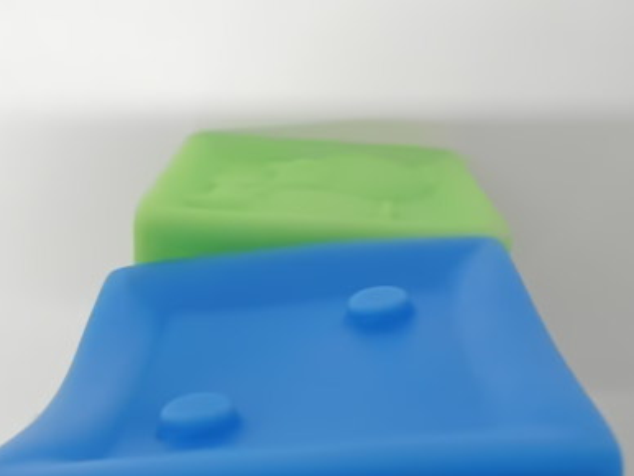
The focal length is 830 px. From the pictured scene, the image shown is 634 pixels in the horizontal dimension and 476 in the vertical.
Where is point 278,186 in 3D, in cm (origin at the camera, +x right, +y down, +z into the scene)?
(-0.6, -0.8, 13.6)

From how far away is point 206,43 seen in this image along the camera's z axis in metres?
0.15

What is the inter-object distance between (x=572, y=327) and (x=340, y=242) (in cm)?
8.4

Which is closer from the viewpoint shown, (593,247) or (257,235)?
(257,235)

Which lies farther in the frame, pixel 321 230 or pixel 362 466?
pixel 321 230

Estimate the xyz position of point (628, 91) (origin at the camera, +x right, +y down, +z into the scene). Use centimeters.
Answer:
(5.9, -2.8, 15.6)

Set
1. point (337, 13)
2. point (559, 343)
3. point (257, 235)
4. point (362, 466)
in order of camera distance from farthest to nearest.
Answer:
point (559, 343), point (337, 13), point (257, 235), point (362, 466)

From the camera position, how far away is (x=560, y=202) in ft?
0.54

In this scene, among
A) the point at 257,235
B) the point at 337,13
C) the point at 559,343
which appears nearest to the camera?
the point at 257,235

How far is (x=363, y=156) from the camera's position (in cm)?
15.3

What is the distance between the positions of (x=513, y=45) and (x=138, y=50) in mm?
70

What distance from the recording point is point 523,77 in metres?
0.16

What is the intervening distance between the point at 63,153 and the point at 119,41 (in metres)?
0.03

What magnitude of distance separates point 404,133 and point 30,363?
91 millimetres

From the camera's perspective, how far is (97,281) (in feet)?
0.56

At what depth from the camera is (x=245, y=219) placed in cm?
11.8

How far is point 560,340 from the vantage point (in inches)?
6.79

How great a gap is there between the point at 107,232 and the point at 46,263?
1.4 cm

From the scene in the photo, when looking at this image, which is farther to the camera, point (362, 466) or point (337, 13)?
point (337, 13)

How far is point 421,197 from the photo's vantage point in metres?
0.13

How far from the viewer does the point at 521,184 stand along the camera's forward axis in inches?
6.39

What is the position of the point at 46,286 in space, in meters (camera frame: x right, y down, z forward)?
(-0.055, 0.010, 0.171)

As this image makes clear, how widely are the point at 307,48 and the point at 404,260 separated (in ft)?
0.22
